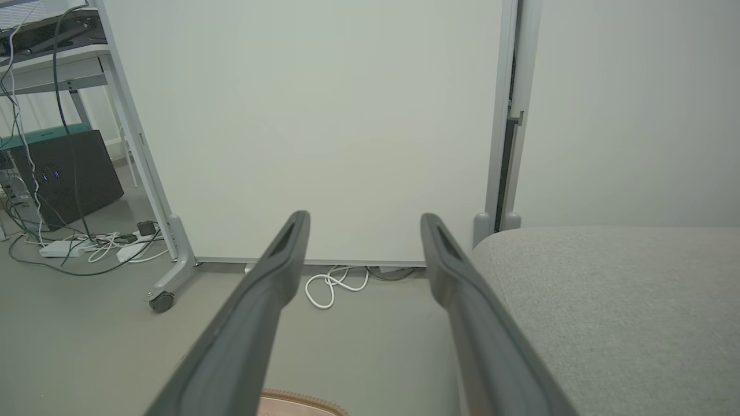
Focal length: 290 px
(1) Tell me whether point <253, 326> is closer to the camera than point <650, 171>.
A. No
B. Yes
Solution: B
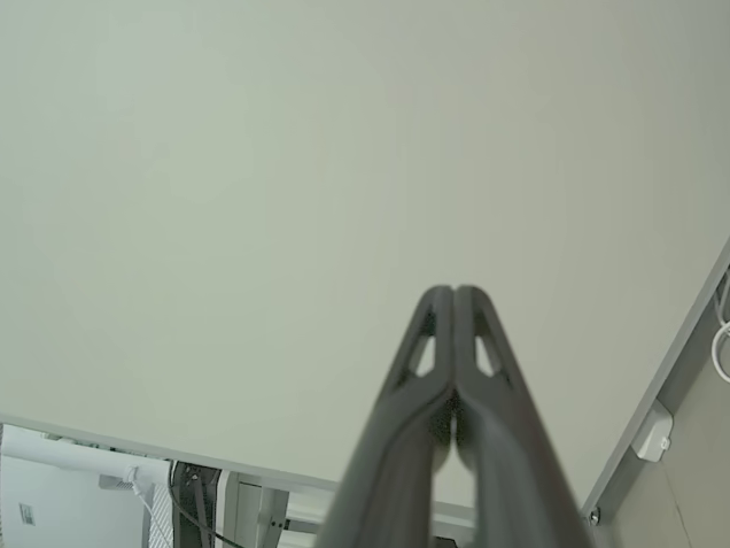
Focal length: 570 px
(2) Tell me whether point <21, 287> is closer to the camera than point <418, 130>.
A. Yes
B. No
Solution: B
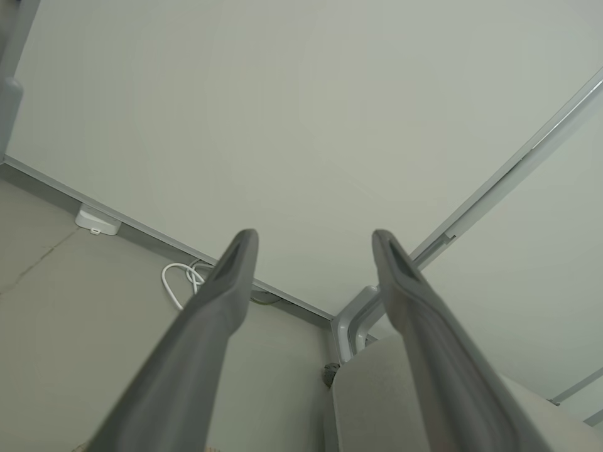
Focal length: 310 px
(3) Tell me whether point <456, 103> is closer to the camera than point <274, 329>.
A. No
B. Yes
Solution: B
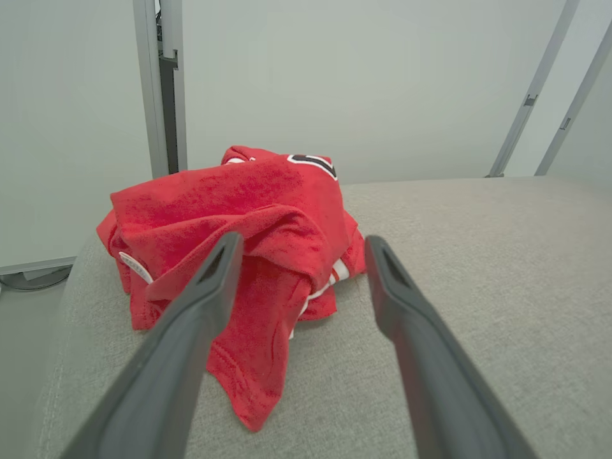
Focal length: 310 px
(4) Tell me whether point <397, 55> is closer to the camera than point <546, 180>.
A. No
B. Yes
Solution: A
